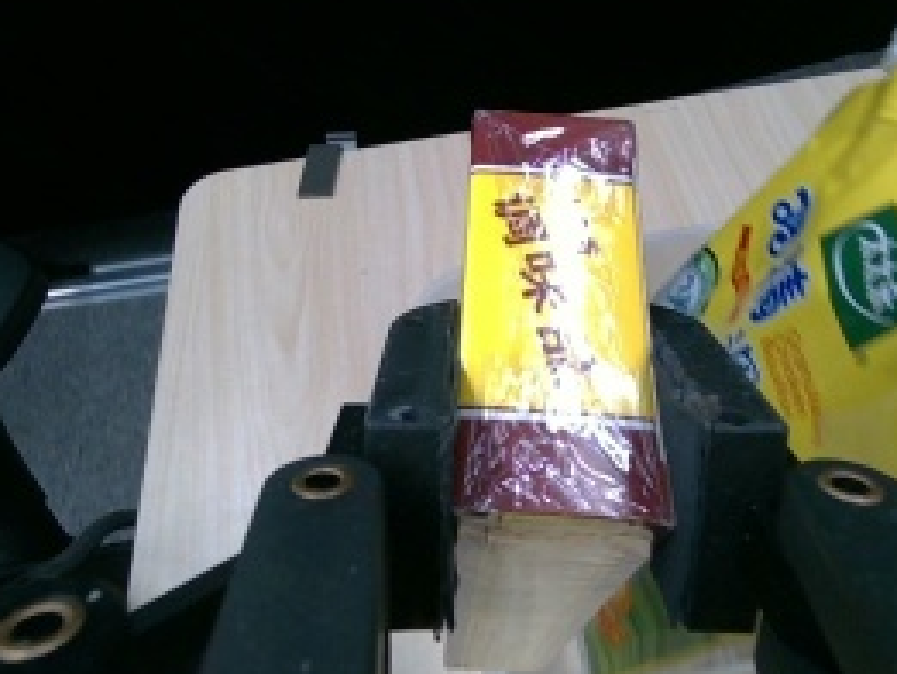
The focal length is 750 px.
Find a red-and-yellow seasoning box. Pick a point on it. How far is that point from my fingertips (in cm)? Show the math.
Where the fingertips would meet: at (526, 350), depth ≈ 11.2 cm
Red-and-yellow seasoning box: at (555, 448), depth ≈ 8.2 cm
Ahead = object depth − fingertip depth = 8.2 − 11.2 = -3.0 cm
Right of the fingertips ≈ 0.1 cm
Down from the fingertips ≈ 0.9 cm
Straight-line distance = √(ahead² + right² + down²) = √((-3.0)² + 0.1² + 0.9²) = 3.1 cm
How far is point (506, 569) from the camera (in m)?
0.092
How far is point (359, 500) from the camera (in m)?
0.067
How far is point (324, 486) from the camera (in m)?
0.071
